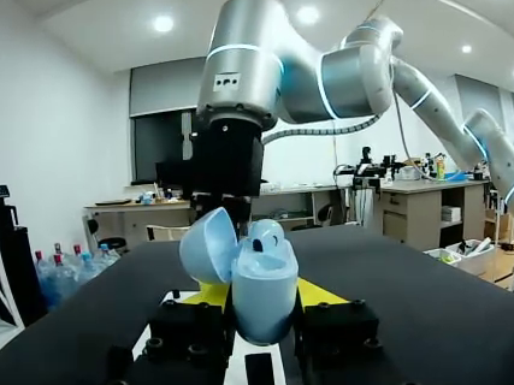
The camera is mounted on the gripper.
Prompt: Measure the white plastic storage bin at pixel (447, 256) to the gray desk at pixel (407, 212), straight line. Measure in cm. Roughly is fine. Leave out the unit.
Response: 47

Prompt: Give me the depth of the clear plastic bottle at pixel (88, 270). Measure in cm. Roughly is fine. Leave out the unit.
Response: 131

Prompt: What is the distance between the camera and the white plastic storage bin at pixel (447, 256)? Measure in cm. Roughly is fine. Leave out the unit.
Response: 142

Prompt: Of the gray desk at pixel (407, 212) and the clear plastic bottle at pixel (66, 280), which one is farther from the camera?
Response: gray desk

